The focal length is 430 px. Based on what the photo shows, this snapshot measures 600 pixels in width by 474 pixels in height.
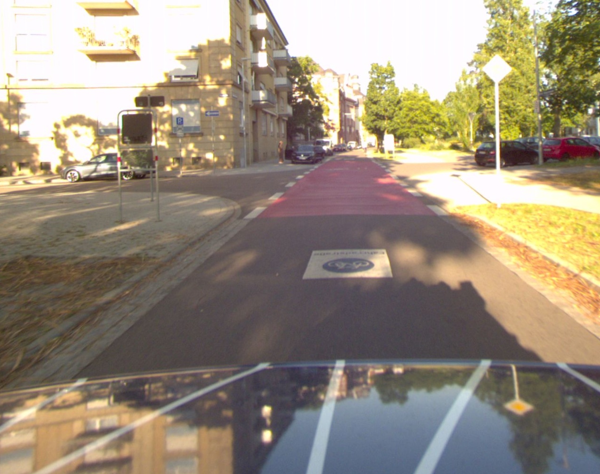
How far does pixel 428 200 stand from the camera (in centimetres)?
1130

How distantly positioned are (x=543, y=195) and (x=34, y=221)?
11.8m

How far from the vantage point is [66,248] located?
24.8 feet

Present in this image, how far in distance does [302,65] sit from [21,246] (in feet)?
166

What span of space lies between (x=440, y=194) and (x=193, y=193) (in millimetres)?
8295

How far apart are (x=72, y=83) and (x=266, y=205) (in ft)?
70.9

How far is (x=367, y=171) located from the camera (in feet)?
69.7

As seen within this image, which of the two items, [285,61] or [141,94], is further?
[285,61]

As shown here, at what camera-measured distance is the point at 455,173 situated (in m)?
18.3

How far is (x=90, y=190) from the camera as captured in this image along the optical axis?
1825 cm

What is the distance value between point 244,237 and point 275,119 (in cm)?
3727

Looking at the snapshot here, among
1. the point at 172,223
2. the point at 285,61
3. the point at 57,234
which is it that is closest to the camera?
the point at 57,234

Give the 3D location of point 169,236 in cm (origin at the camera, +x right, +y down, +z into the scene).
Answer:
(-233, -7, 830)

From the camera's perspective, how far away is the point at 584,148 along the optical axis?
23.0 metres

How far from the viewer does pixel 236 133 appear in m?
27.7

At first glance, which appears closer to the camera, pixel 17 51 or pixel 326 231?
pixel 326 231

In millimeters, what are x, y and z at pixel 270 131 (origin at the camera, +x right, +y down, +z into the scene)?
(-2724, -9916, 39957)

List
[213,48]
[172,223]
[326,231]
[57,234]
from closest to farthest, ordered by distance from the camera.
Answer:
[326,231] < [57,234] < [172,223] < [213,48]

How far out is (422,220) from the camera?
8.38 meters

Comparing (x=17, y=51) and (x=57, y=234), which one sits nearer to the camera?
(x=57, y=234)

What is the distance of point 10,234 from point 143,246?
3062 mm

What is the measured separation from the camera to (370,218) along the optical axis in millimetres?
8759

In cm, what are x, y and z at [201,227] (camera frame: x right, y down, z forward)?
(-193, -23, 901)
